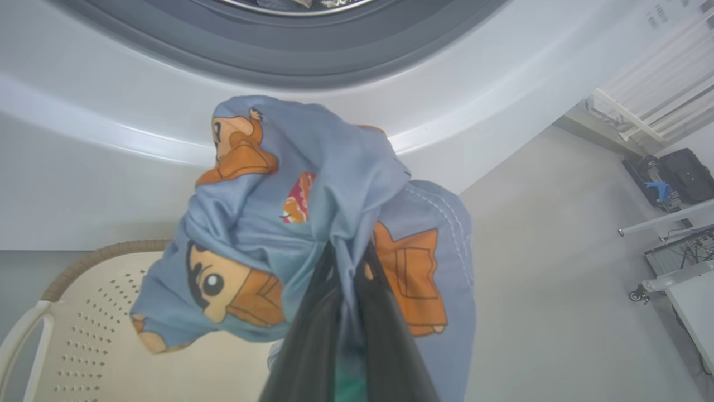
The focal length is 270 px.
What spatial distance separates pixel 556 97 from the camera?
23.8 cm

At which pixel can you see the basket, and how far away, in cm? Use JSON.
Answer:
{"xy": [83, 334], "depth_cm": 24.1}

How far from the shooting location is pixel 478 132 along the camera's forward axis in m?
0.258

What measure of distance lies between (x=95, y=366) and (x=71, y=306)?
93 mm

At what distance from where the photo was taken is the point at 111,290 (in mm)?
258

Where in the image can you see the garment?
(313,183)

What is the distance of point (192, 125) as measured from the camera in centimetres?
20.6

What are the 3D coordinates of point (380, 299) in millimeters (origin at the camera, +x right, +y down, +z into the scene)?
(6, 23, 73)

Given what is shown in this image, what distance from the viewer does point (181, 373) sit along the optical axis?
1.080 feet

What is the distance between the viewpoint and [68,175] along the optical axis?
0.198 m

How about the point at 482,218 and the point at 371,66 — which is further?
the point at 482,218

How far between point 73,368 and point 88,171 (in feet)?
0.600

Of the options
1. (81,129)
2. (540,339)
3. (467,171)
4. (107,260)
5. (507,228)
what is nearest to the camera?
(81,129)

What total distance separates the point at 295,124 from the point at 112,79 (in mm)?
153

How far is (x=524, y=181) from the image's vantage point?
3.295 feet

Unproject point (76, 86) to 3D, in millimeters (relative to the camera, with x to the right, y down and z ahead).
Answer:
(-178, -82, 160)

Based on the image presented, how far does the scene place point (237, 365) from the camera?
358 mm

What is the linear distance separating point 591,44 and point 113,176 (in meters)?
0.386

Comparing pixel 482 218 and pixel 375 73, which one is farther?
pixel 482 218
